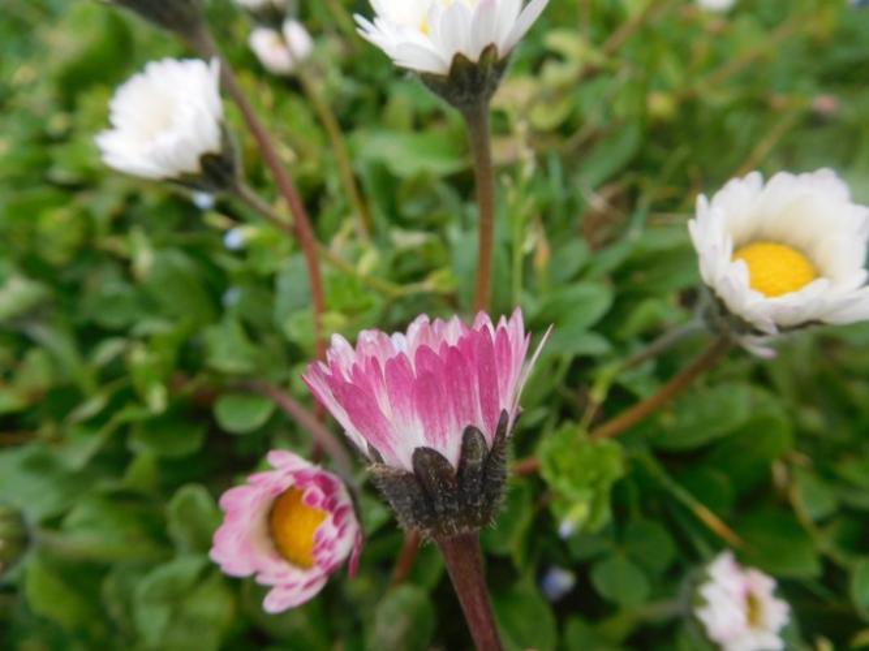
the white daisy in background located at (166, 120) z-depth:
13 cm
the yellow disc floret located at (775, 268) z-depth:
12 cm
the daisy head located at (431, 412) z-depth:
9 cm
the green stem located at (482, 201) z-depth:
12 cm
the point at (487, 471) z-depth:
10 cm
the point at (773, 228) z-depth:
12 cm
